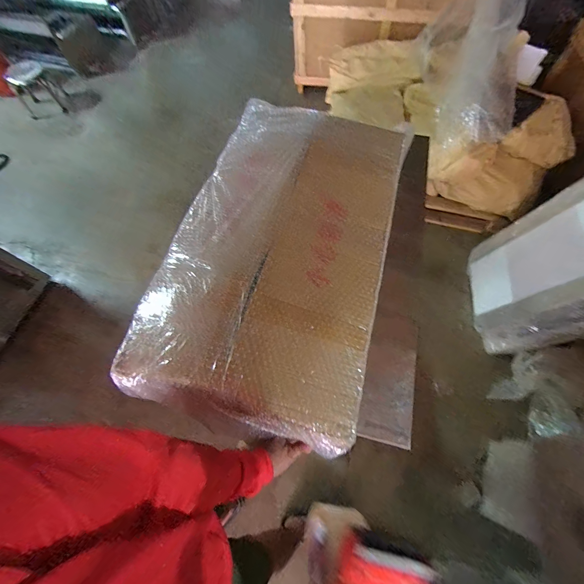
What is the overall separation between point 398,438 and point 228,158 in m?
0.739

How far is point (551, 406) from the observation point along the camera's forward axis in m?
1.220

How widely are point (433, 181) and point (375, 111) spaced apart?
0.486 metres

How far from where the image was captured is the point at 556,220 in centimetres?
115.7

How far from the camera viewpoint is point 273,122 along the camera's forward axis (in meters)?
0.734

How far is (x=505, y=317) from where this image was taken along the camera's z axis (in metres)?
1.273

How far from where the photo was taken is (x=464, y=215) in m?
1.667

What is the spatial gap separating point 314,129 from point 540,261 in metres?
1.179

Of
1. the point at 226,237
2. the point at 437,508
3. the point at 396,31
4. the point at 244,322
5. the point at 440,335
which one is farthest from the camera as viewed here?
the point at 396,31

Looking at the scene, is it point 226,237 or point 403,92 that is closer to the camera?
point 226,237

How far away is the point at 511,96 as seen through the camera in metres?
1.354

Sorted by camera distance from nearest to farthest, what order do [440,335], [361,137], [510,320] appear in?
1. [361,137]
2. [510,320]
3. [440,335]

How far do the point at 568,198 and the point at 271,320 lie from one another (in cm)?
135.8

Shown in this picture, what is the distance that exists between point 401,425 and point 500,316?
101.3cm

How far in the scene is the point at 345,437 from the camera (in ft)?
1.431

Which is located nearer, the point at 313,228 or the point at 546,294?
the point at 313,228

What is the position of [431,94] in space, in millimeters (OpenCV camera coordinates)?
(732, -1041, 1496)

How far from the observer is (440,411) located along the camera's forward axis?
127.7 centimetres

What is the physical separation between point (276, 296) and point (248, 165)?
1.189 ft

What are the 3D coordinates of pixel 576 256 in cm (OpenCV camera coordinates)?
(111.7, -13.7, 111.6)

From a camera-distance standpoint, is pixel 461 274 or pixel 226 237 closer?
pixel 226 237

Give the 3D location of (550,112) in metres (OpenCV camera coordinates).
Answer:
(1.244, -0.864, 1.370)

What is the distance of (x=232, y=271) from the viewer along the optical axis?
1.682ft
